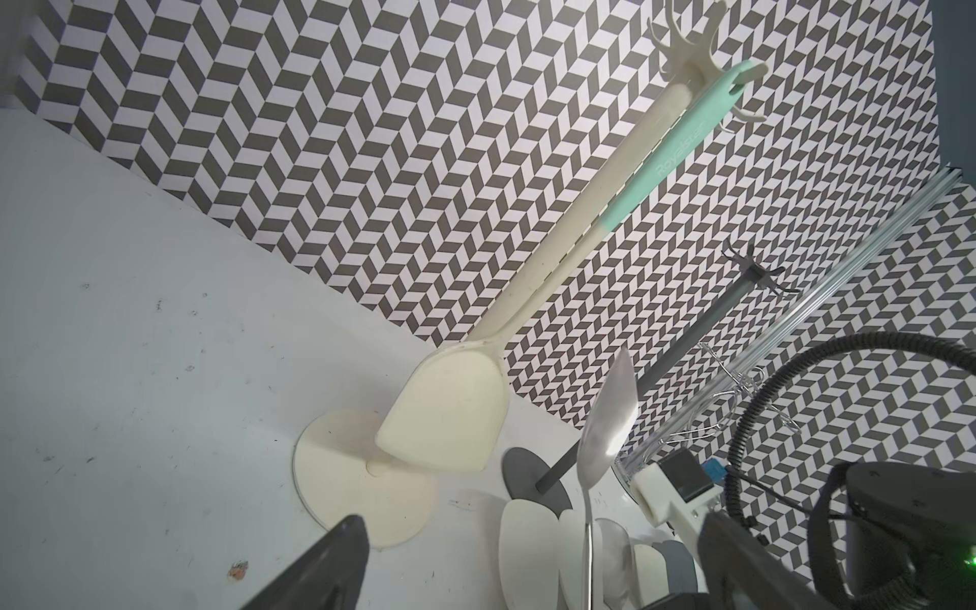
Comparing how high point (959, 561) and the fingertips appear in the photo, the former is lower.
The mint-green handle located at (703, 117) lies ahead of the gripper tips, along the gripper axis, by 7 inches.
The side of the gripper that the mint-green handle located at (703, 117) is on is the right.
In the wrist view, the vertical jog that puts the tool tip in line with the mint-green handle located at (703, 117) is 4 inches up.
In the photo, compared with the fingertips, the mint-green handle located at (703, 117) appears higher.
